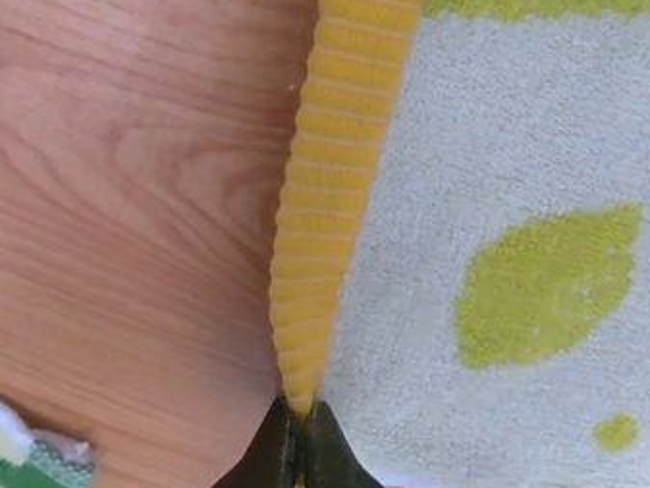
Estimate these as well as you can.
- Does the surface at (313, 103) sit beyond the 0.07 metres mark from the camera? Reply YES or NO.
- YES
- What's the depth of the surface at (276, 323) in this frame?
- About 0.136 metres
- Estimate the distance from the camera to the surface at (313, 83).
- About 0.117 metres
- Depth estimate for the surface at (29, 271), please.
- About 0.136 metres
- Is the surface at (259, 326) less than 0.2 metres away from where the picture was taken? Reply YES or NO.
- YES
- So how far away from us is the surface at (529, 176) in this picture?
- About 0.129 metres
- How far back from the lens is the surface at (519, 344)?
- About 0.144 metres
